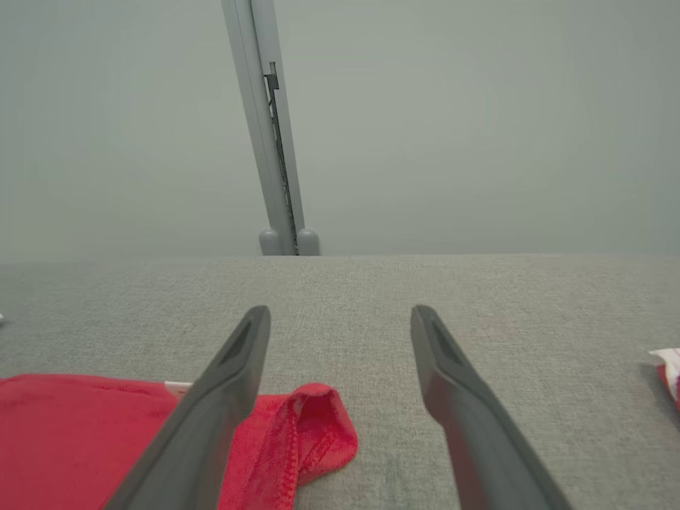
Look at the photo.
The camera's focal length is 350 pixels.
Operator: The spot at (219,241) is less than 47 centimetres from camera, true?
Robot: no
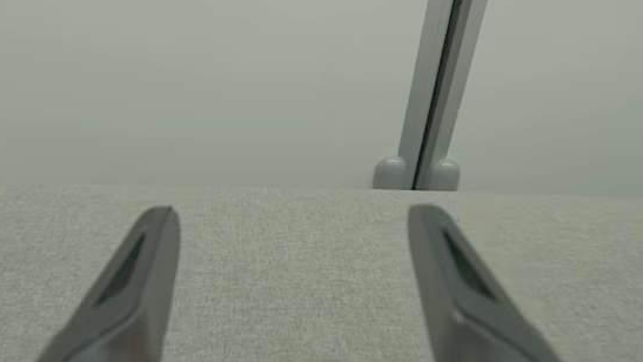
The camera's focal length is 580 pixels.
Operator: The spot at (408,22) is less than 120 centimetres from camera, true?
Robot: yes
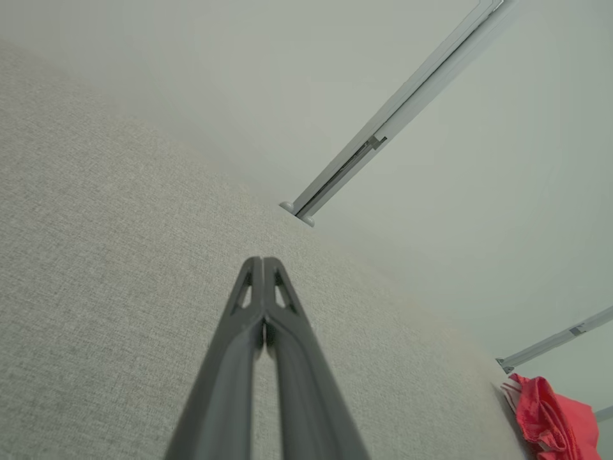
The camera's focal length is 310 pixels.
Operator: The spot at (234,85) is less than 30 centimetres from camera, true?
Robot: no
